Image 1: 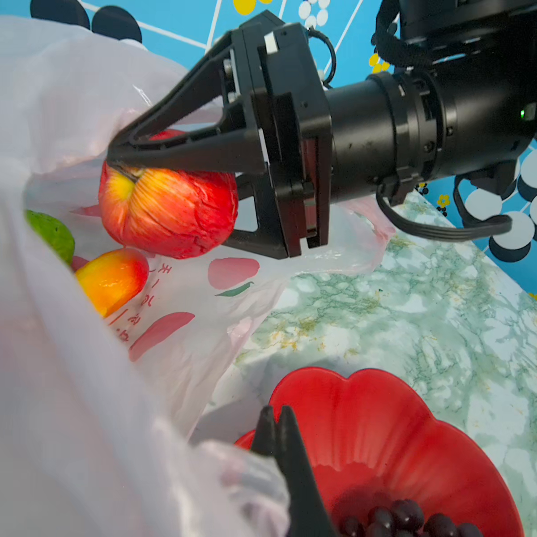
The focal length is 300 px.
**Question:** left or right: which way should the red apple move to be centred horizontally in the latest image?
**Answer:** right

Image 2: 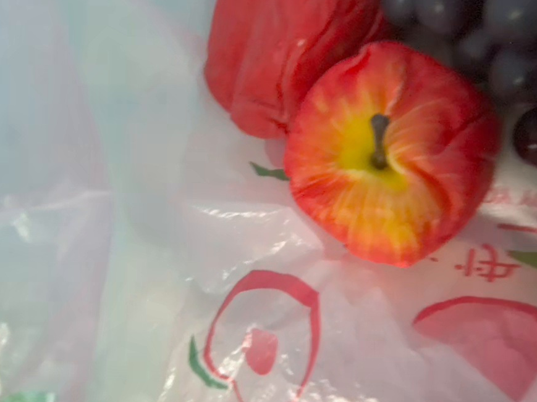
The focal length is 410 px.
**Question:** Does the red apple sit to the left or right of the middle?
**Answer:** right

